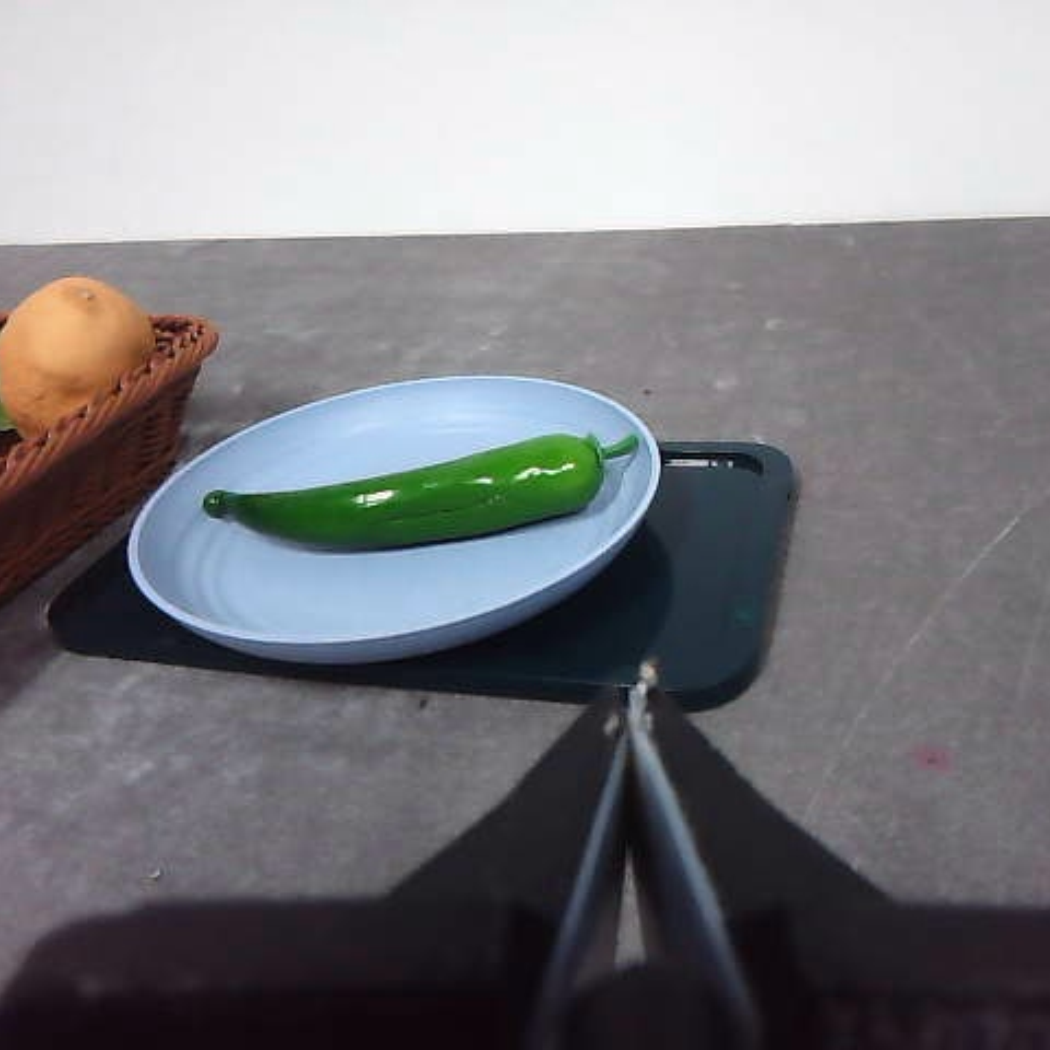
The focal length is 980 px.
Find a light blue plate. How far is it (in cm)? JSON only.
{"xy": [287, 602], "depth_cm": 36.1}
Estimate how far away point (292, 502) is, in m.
0.376
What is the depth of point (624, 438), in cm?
39.8
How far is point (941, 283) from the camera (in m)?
0.596
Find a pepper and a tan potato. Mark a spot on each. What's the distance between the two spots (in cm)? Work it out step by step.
Pepper: at (421, 493), depth ≈ 37.1 cm
Tan potato: at (66, 348), depth ≈ 40.3 cm
Difference across the image ≈ 16.2 cm
Depth difference = 40.3 - 37.1 = 3.2 cm
Straight-line distance = √(difference across the image² + depth difference²) = √(16.2² + 3.2²) = 16.5 cm
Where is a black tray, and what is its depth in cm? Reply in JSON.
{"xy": [722, 593], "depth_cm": 35.0}
